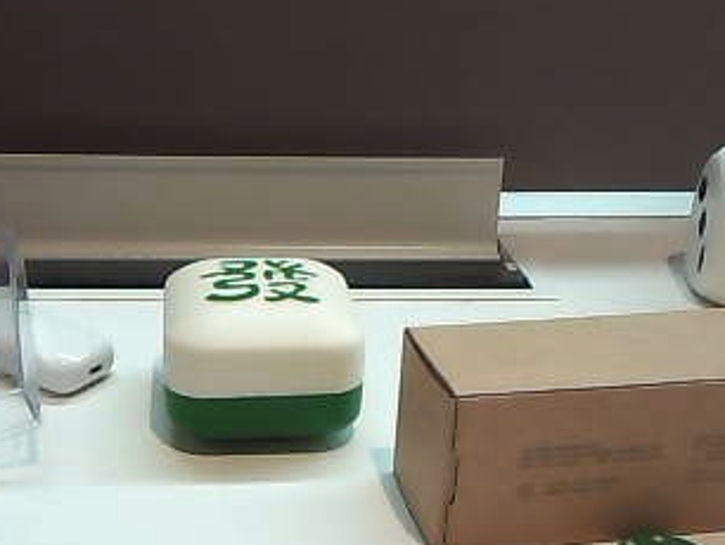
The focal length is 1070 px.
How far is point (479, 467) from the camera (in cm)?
38.5
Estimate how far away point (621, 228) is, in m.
0.748
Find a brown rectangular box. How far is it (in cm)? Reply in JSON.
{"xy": [546, 430], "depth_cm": 38.3}
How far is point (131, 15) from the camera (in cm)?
66.6
